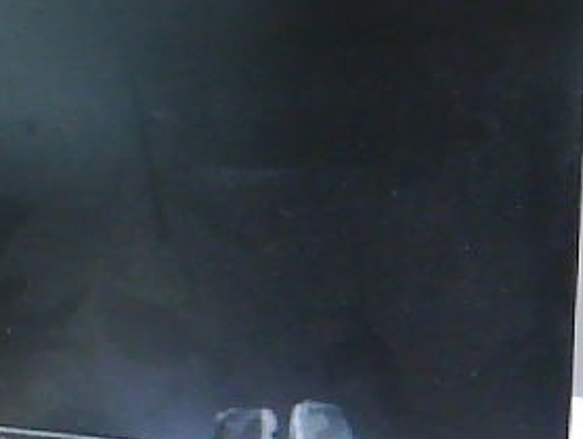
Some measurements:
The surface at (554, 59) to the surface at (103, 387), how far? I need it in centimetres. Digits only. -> 25
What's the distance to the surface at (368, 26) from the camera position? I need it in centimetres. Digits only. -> 41
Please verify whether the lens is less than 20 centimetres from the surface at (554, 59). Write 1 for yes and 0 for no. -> 0
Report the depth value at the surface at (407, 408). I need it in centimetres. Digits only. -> 44
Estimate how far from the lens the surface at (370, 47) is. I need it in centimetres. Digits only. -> 41
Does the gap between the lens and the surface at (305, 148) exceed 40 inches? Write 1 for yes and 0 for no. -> 0
